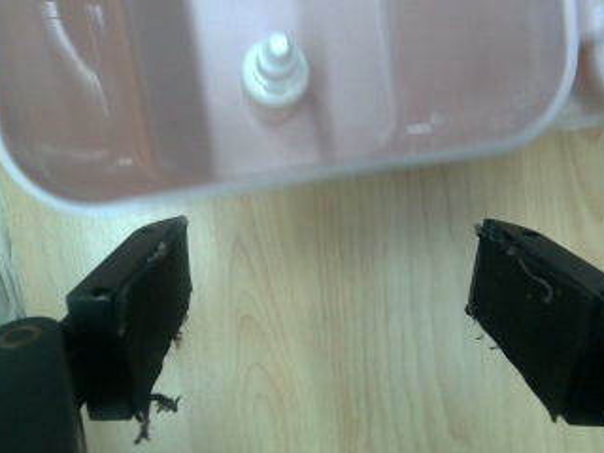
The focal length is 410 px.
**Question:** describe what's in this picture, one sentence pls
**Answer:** A wrist camera view of two dark gripper fingers over a light wood-grain surface, with a pale plastic bin holding a small white bottle-like item at the top.

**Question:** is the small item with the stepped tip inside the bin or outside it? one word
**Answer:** Inside

**Question:** How far do you reckon the surface at (221,238) is from the bottle at pixel (274,70), in cm? Just the number.
**Answer:** 9.9

**Question:** Say the depth of the bottle at pixel (274,70). (Unit: cm) Just the number.
**Answer:** 22.7

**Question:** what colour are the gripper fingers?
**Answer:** The gripper fingers are black.

**Question:** Tell me if the surface at (268,429) is nearer to the camera than 10 centimeters.
**Answer:** no

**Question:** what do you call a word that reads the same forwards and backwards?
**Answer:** a palindrome

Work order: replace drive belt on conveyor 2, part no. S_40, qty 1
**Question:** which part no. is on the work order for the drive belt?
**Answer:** S_40

**Question:** In this photo, does the surface at (493,229) lie less than 21 centimeters from the point the shot was taken from?
**Answer:** yes

